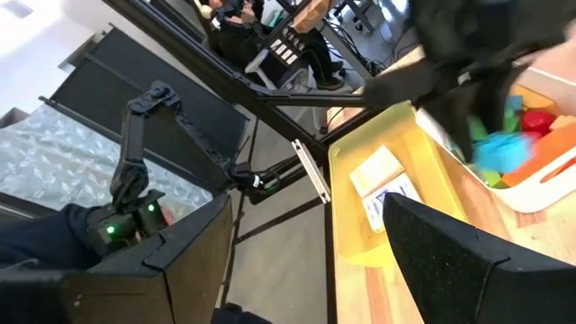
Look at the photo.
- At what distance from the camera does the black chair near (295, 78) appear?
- 198.5 centimetres
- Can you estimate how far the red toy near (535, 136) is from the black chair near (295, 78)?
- 172.9 centimetres
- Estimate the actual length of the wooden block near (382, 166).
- 9.3 centimetres
